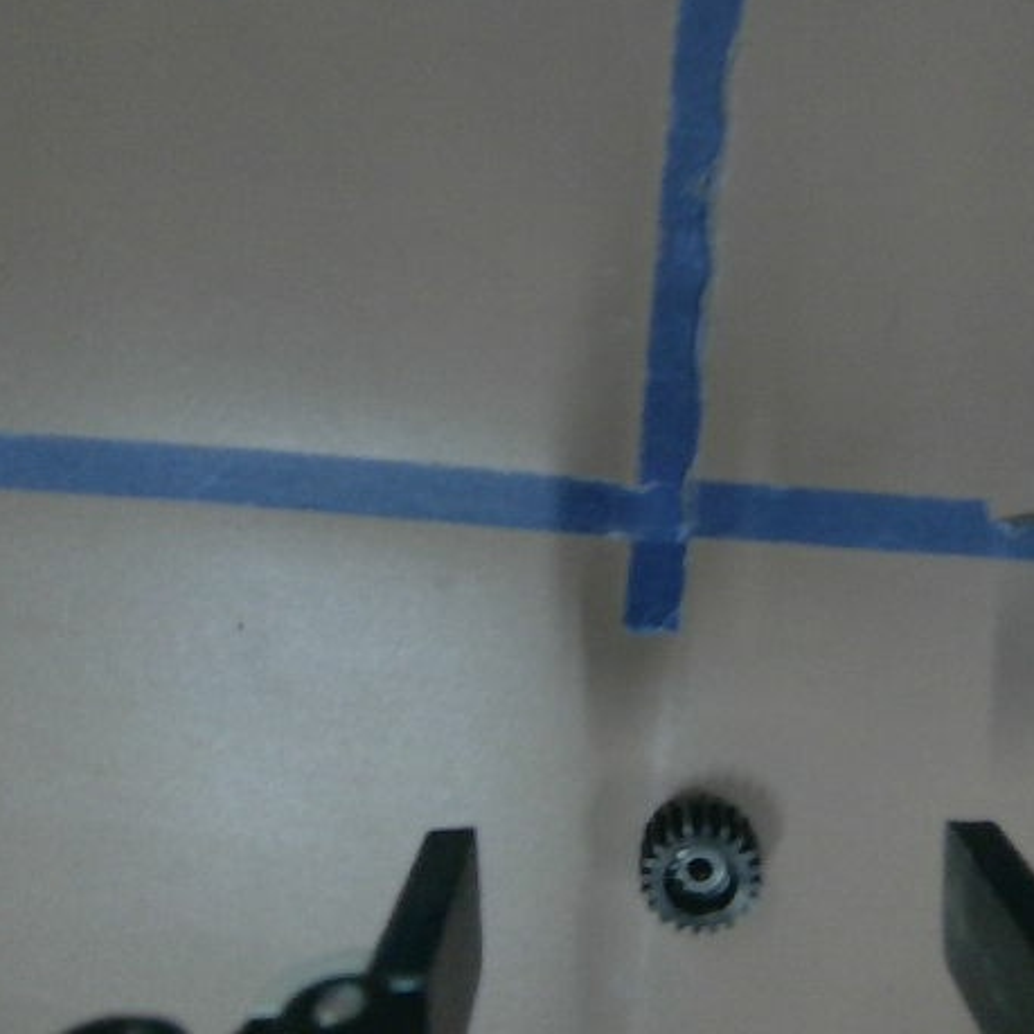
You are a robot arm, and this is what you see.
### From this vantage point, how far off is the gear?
184 mm

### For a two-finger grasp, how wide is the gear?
21 mm

